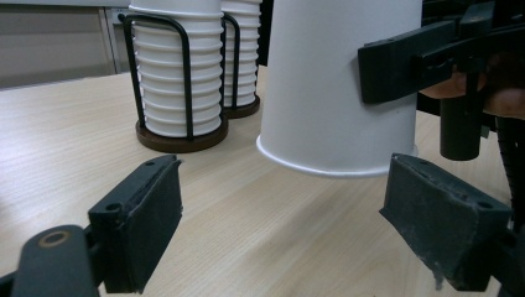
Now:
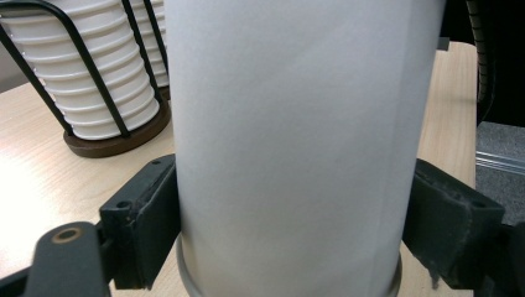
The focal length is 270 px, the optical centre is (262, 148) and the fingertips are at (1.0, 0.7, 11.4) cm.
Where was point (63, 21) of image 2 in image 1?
[182, 37]
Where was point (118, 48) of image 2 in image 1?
[208, 67]
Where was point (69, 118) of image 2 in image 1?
[149, 112]
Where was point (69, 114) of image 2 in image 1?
[151, 109]
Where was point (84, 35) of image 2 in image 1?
[191, 51]
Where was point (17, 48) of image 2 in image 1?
[134, 48]
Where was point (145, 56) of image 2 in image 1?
[223, 78]
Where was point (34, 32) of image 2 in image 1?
[154, 40]
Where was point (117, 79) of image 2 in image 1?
[200, 91]
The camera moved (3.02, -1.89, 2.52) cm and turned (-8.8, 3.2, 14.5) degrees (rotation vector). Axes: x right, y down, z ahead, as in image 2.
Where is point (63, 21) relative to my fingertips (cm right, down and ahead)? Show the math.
Match in image 1: (182, 37)
Lens distortion: small
Corrected for the turn = (182, 37) rotated by (8.8, -3.2, -14.5) degrees = (125, 11)
Disparity in x = 125 - 63 = 62 px
Pixels from centre = 125 - 262 = -137 px
Depth = (focal length × move right - pixels from centre × move ahead) / disparity = (270 × 3.02 - (-137) × 2.52) / 62 = (815.4 - (-345.24)) / 62 = 1160.64 / 62 = 18.7 cm
Right of the camera ≈ -14.0 cm
Down from the camera ≈ -8.9 cm
Offset = (right, down, depth) - fingertips = (-14.0, -8.9, 18.7) - (1.0, 0.7, 11.4) = (-15.0, -9.6, 7.3) cm
Would the fingertips close on that exact spot? no
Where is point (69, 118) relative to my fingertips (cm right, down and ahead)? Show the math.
Match in image 1: (149, 112)
Lens distortion: small
Corrected for the turn = (149, 112) rotated by (8.8, -3.2, -14.5) degrees = (117, 101)
Disparity in x = 117 - 69 = 48 px
Pixels from centre = 117 - 262 = -145 px
Depth = (focal length × move right - pixels from centre × move ahead) / disparity = (270 × 3.02 - (-145) × 2.52) / 48 = (815.4 - (-365.4)) / 48 = 1180.8 / 48 = 24.6 cm
Right of the camera ≈ -17.8 cm
Down from the camera ≈ -2.8 cm
Offset = (right, down, depth) - fingertips = (-17.8, -2.8, 24.6) - (1.0, 0.7, 11.4) = (-18.8, -3.5, 13.2) cm
Would the fingertips close on that exact spot? no
